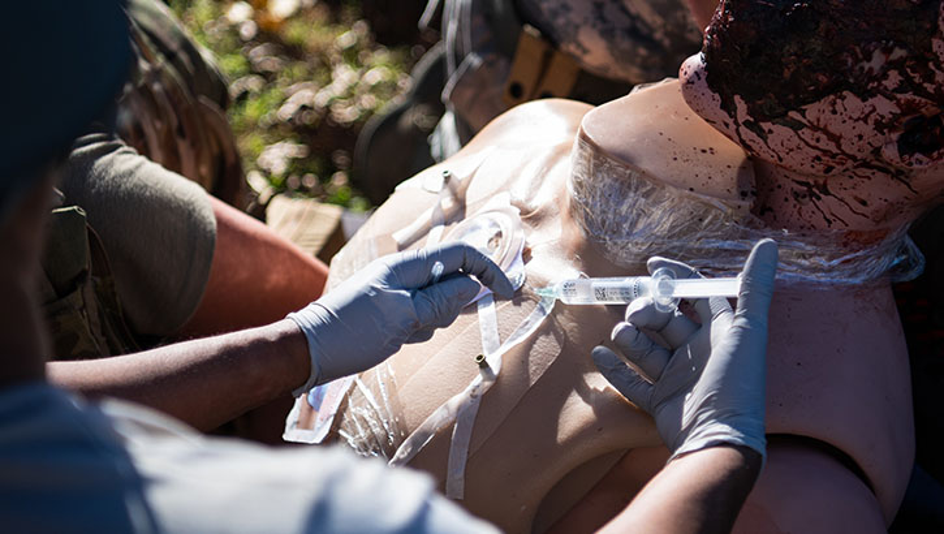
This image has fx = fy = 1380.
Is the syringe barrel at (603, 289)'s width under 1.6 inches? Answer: Yes.
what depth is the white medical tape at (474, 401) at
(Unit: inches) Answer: Roughly 43.6 inches.
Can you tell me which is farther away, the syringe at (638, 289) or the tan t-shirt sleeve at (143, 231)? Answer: The tan t-shirt sleeve.
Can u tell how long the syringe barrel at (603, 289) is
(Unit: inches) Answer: Roughly 2.9 inches.
